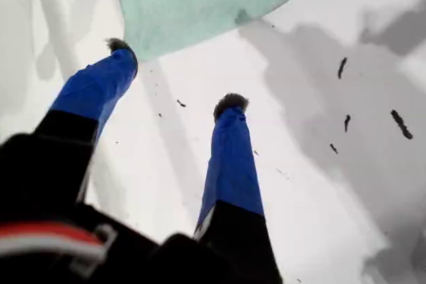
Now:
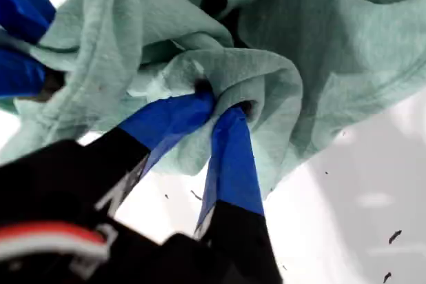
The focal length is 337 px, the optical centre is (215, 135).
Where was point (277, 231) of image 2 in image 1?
[255, 140]
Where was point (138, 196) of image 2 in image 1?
[140, 143]
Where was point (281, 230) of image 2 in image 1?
[259, 137]
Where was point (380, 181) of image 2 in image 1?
[335, 32]
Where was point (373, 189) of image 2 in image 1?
[331, 45]
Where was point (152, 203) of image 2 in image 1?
[151, 148]
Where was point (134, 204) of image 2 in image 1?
[138, 154]
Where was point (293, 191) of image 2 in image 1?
[262, 82]
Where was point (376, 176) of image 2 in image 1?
[330, 28]
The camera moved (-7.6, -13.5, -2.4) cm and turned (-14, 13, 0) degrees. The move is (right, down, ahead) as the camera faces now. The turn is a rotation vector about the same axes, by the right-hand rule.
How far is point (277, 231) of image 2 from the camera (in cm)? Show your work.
Match in image 1: (255, 140)
Lens distortion: small
With the camera's turn undone = (255, 140) rotated by (14, -13, 0) degrees = (178, 56)
Shift in y = 56 - 231 = -175 px
Pixels from centre = 56 - 135 = -79 px
Depth = (focal length · move down - pixels from centre · move ahead) / shift = (337 · (-13.5) - (-79) · (-2.4)) / (-175) = (-4549.5 - 189.6) / (-175) = -4739.1 / (-175) = 27.1 cm
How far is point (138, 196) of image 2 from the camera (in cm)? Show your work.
Match in image 1: (140, 143)
Lens distortion: small
With the camera's turn undone = (140, 143) rotated by (14, -13, 0) degrees = (50, 56)
Shift in y = 56 - 196 = -140 px
Pixels from centre = 56 - 135 = -79 px
Depth = (focal length · move down - pixels from centre · move ahead) / shift = (337 · (-13.5) - (-79) · (-2.4)) / (-140) = (-4549.5 - 189.6) / (-140) = -4739.1 / (-140) = 33.9 cm
